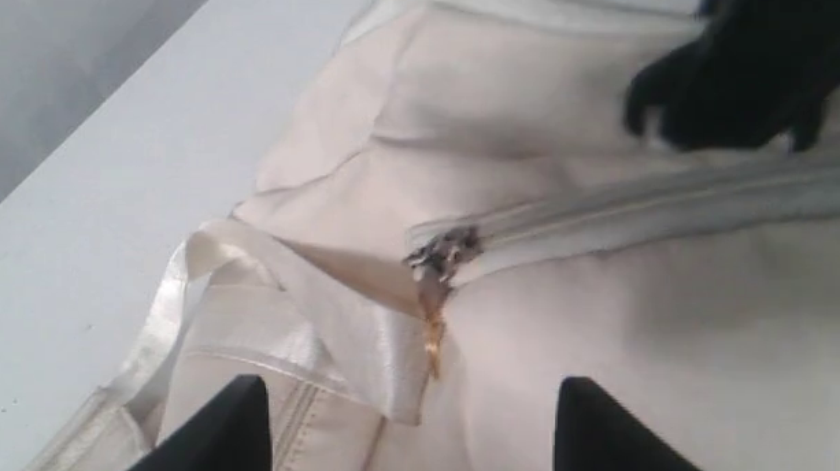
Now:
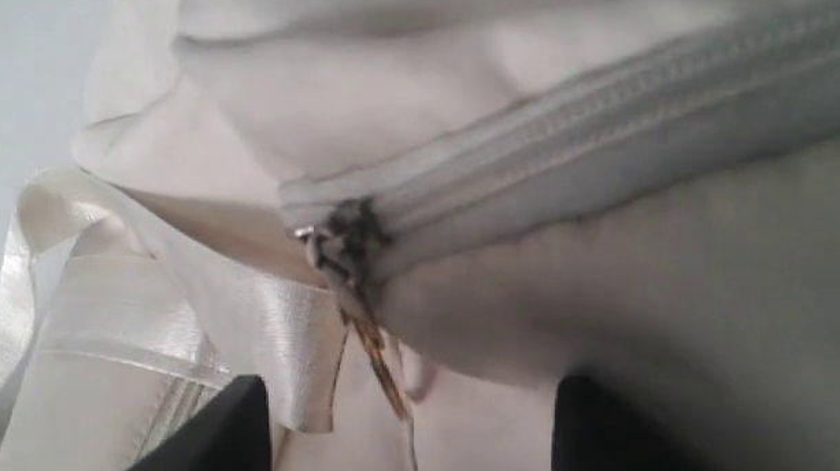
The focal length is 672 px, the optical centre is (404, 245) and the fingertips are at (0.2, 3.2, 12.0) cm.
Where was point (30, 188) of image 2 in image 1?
[198, 232]
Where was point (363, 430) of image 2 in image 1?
[442, 423]
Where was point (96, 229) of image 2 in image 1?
[230, 266]
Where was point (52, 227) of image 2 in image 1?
[202, 261]
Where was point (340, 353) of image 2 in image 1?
[429, 367]
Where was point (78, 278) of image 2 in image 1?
[220, 301]
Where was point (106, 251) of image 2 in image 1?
[239, 282]
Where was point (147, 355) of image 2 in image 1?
[276, 361]
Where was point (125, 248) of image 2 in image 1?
[256, 281]
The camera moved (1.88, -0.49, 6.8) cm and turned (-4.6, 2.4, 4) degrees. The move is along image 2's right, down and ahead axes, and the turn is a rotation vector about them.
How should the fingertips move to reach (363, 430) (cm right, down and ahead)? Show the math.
In image 1: (442, 423)
Lens distortion: small
Corrected for the turn = (442, 423) rotated by (4.6, -2.4, -4) degrees = (424, 364)
Shift in y = 364 − 430 = -66 px
Pixels from centre = 364 − 245 = 119 px
Depth = (focal length × move down − pixels from centre × move ahead) / shift = (672 × (-0.49) − 119 × 6.8) / (-66) = (-329.28 − 809.2) / (-66) = -1138.48 / (-66) = 17.2 cm
Right of the camera = (x − centre x) × depth / focal length = (363 − 404) × 17.2 / 672 = -1.0 cm
Down from the camera = (y − centre y) × depth / focal length = (430 − 245) × 17.2 / 672 = 4.7 cm
From the fingertips = (right, down, depth) − fingertips = (-1.0, 4.7, 17.2) − (0.2, 3.2, 12.0) = (-1.2, 1.5, 5.2) cm
Between the fingers? no
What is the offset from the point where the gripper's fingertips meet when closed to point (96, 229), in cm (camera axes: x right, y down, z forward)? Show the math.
In image 1: (230, 266)
Lens distortion: small
Corrected for the turn = (230, 266) rotated by (4.6, -2.4, -4) degrees = (200, 225)
Shift in x = 200 − 96 = 104 px
Pixels from centre = 200 − 404 = -204 px
Depth = (focal length × move right − pixels from centre × move ahead) / shift = (672 × 1.88 − (-204) × 6.8) / 104 = (1263.36 − (-1387.2)) / 104 = 2650.56 / 104 = 25.5 cm
Right of the camera = (x − centre x) × depth / focal length = (96 − 404) × 25.5 / 672 = -11.7 cm
Down from the camera = (y − centre y) × depth / focal length = (229 − 245) × 25.5 / 672 = -0.6 cm
From the fingertips = (right, down, depth) − fingertips = (-11.7, -0.6, 25.5) − (0.2, 3.2, 12.0) = (-11.9, -3.8, 13.5) cm
Between the fingers? no
